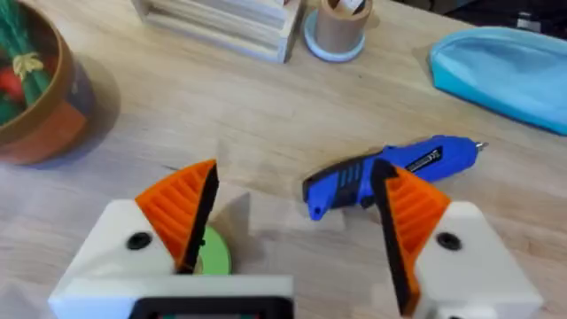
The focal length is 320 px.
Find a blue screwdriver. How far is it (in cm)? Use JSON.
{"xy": [452, 156], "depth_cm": 33.8}
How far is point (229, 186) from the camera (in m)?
0.346
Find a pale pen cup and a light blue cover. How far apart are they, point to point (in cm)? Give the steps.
Pale pen cup: pixel (337, 31), depth ≈ 36.8 cm
Light blue cover: pixel (505, 66), depth ≈ 37.2 cm
Offset in the image plane ≈ 19.8 cm
Depth offset = 37.2 − 36.8 = 0.4 cm
Total distance = √(offset in the image plane² + depth offset²) = √(19.8² + 0.4²) = 19.8 cm
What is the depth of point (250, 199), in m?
0.344
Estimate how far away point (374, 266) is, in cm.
34.0
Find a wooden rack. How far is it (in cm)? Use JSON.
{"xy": [222, 22], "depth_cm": 38.3}
